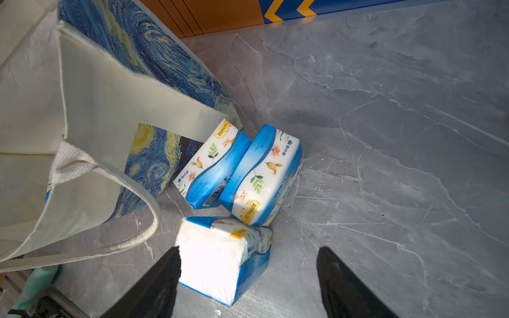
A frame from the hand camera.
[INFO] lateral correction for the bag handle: left
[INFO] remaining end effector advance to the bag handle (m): 0.07
